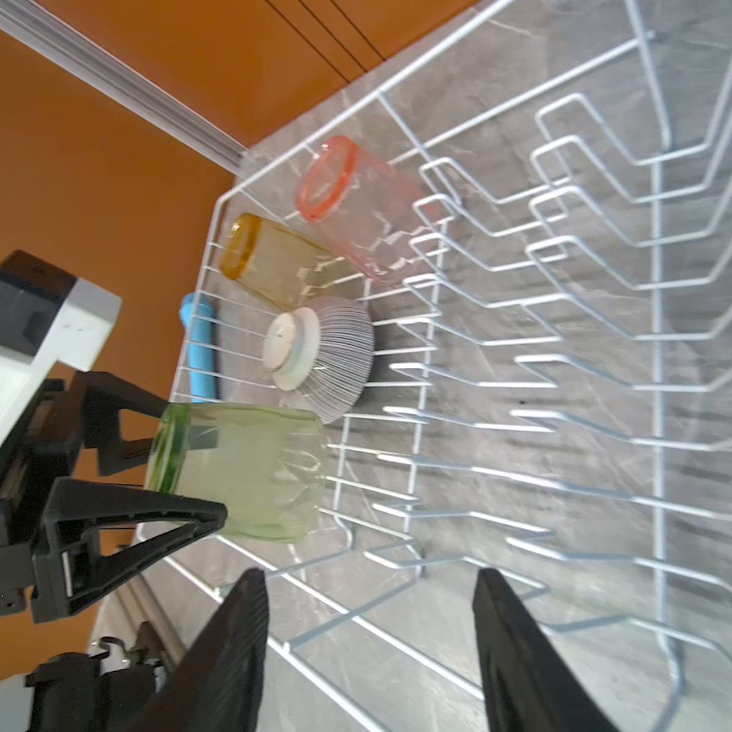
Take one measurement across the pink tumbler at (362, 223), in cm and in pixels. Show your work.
True span ≈ 7.3 cm
Edges: (340, 255), (398, 173)
Span in pixels = √((398 − 340)² + (255 − 173)²) = 100 px
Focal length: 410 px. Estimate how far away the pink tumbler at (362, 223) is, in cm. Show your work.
Distance from the camera = focal length × true span / span in pixels = 410 × 7.3 / 100 = 29.9 cm
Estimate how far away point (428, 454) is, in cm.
31.6
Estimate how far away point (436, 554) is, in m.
0.290
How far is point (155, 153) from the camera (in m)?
0.740
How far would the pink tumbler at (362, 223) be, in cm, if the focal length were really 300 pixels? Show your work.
Distance from the camera = focal length × true span / span in pixels = 300 × 7.3 / 100 = 21.9 cm
